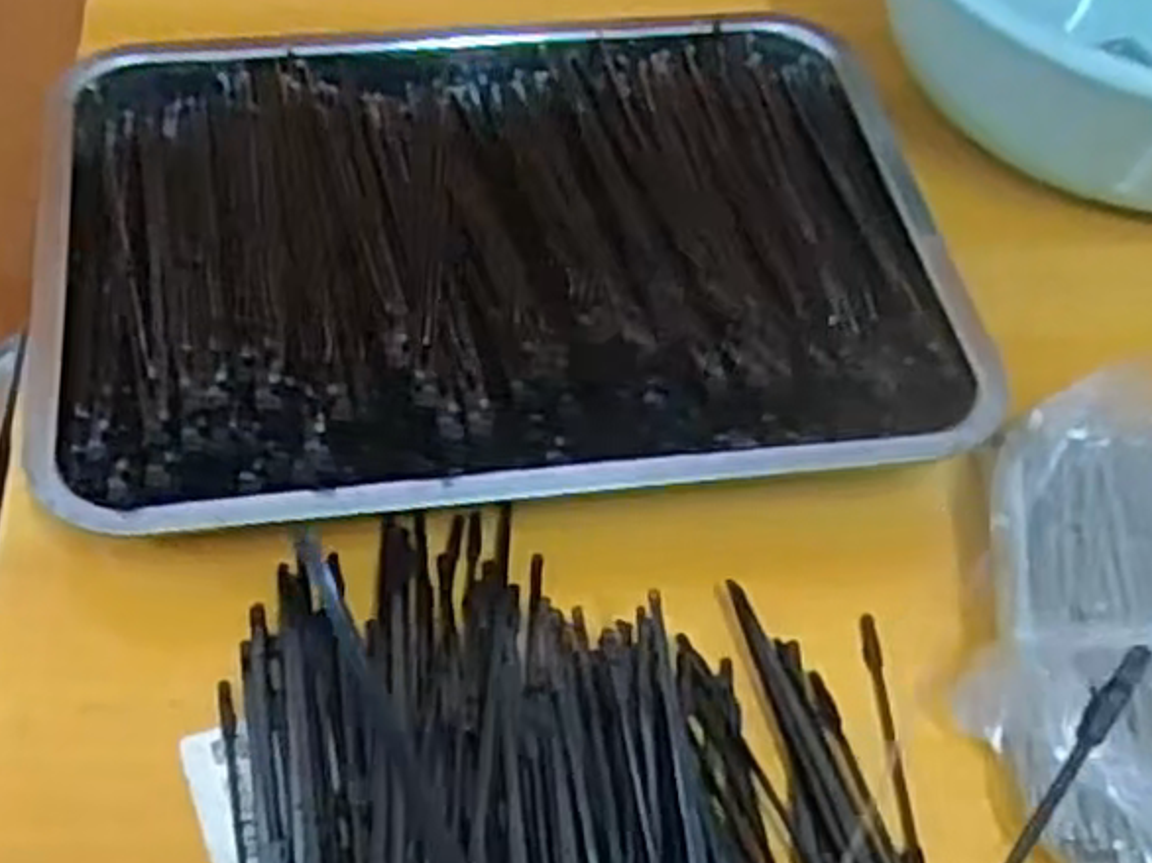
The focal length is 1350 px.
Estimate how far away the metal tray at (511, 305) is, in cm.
52.9
